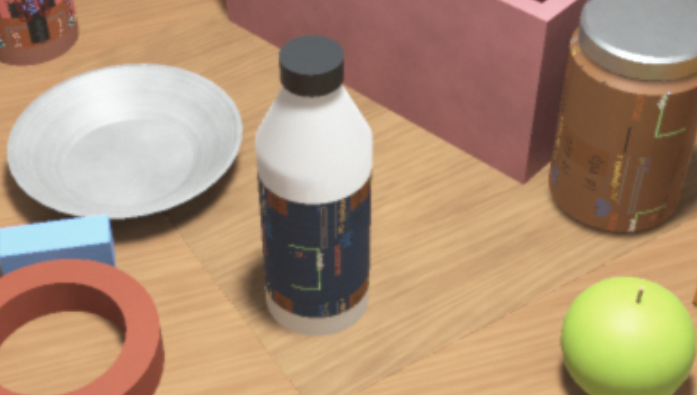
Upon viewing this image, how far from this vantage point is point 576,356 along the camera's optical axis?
57.6cm

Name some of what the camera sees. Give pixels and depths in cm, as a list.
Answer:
- plate (124,140): 74.1 cm
- bottle (314,192): 55.7 cm

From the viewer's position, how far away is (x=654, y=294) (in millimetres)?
576

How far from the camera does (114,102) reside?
758 mm

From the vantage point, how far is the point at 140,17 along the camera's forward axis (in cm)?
84.6

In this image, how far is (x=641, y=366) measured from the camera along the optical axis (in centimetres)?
56.0

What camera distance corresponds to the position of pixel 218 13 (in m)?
0.85

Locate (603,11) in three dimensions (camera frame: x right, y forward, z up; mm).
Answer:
(135, 630, 98)

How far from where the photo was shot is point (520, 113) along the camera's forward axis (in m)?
0.69

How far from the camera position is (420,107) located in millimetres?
745
